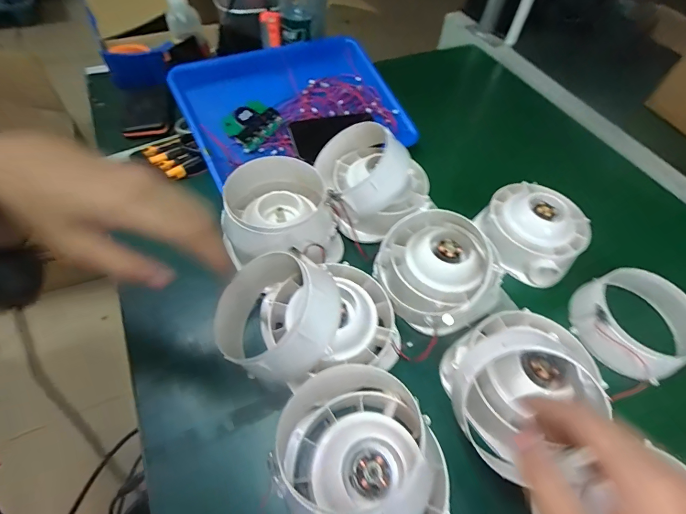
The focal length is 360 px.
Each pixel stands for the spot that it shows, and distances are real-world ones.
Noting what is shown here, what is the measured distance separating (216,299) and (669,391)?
30.91 inches

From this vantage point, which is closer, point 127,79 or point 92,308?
point 127,79

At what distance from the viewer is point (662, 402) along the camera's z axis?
0.64 metres

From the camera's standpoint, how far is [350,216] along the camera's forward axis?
458 millimetres

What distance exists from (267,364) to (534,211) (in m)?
0.38

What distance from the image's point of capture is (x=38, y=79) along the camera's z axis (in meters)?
1.01

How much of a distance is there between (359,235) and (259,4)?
0.46 m

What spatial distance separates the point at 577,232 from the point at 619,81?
550mm

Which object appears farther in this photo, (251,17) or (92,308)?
(92,308)

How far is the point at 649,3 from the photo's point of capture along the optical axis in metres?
0.82

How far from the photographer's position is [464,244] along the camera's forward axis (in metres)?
0.41

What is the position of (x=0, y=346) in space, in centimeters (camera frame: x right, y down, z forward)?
(-96.2, 25.1, 100.6)

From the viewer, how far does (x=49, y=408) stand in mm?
1002

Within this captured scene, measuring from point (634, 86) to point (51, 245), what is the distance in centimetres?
104.2

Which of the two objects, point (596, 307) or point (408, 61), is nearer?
point (596, 307)

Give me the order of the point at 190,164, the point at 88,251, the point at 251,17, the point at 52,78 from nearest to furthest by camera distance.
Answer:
the point at 88,251 < the point at 190,164 < the point at 251,17 < the point at 52,78

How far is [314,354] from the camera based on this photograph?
32.7cm

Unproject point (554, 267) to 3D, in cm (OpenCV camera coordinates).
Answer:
(26.1, 1.4, 44.2)

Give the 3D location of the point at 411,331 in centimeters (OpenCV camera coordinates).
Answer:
(7.7, 8.4, 40.1)

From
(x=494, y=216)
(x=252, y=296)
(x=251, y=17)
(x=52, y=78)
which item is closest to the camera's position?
(x=252, y=296)

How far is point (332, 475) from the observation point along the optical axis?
11.61 inches

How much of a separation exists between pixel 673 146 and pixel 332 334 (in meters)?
0.87

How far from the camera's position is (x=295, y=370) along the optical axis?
331 millimetres
